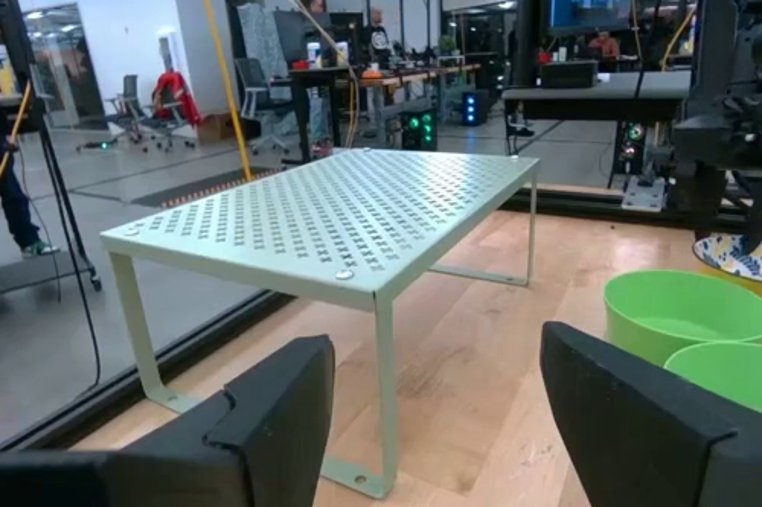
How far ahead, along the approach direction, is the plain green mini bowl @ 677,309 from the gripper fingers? 29.7cm
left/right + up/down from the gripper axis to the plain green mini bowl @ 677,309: right by 24.6cm / down by 14.0cm
